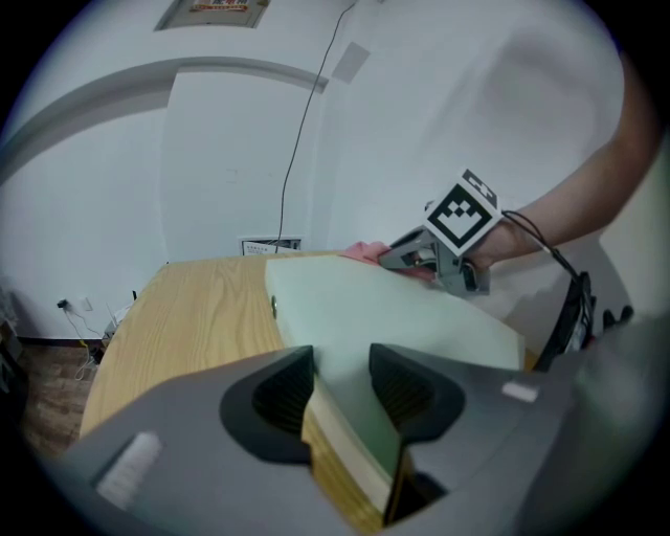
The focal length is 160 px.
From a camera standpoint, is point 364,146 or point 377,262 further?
point 364,146

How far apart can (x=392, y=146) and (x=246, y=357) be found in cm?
60.0

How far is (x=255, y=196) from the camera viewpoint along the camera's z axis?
603 millimetres

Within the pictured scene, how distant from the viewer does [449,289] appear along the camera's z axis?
20.8 cm

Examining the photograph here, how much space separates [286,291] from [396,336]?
0.348 ft

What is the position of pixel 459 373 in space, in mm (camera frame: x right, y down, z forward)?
(52, 46, 50)

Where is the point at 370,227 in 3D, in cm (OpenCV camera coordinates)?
(11.4, -13.9, 53.3)

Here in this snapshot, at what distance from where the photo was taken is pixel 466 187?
122 millimetres

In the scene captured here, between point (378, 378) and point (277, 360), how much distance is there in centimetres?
6.3

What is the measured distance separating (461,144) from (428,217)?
289 mm

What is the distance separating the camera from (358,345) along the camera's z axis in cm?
11.2

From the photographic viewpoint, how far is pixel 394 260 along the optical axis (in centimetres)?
24.5

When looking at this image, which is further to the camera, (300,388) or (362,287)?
(362,287)

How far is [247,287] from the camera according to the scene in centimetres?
26.1

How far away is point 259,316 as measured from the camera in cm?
20.5

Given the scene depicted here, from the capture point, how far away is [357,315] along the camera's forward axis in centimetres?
13.3

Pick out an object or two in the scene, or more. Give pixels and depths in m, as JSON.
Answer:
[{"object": "board", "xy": [387, 315], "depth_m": 0.137}]

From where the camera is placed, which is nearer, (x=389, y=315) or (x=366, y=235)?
(x=389, y=315)
